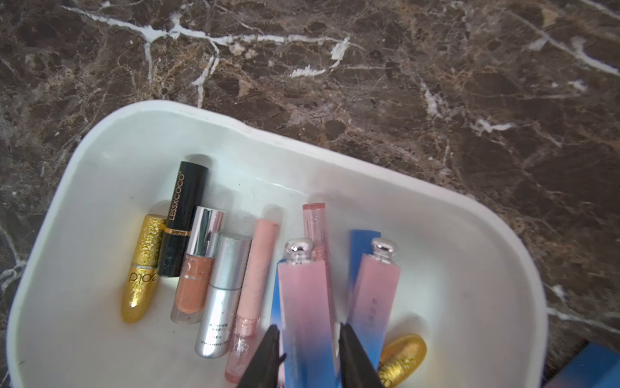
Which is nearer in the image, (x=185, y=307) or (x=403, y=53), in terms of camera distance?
(x=185, y=307)

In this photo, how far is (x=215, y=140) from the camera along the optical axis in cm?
13.7

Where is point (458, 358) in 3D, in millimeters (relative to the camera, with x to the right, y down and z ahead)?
(86, 87, 123)

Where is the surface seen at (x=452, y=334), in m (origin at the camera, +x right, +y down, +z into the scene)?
(0.088, 0.079, 0.132)

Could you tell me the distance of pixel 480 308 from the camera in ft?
0.385

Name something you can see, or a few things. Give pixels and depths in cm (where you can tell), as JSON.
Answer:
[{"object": "storage box", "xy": [107, 188], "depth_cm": 13.4}, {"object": "pink-and-blue lipstick", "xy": [304, 295]}]

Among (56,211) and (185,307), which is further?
(185,307)

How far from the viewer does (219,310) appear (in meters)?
0.146

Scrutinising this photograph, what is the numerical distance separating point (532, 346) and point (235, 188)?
186 millimetres

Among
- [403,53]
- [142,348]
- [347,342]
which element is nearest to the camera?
[347,342]

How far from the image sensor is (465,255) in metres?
0.123

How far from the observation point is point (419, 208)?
0.390 ft

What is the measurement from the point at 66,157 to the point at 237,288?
194 millimetres

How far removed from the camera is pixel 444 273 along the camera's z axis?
0.479ft

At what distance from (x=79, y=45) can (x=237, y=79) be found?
0.160 m

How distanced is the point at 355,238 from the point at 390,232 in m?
0.032

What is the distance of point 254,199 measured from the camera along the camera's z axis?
0.565 ft

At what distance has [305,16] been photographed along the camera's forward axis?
19.0 centimetres
